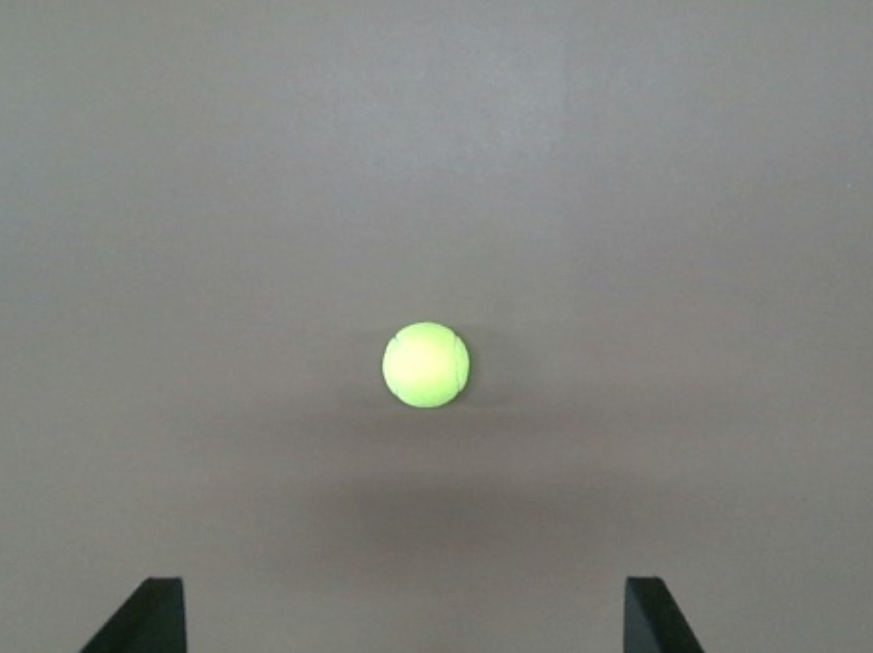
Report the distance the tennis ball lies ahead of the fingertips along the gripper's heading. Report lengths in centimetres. 39.7 cm
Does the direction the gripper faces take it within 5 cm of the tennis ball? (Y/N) Y
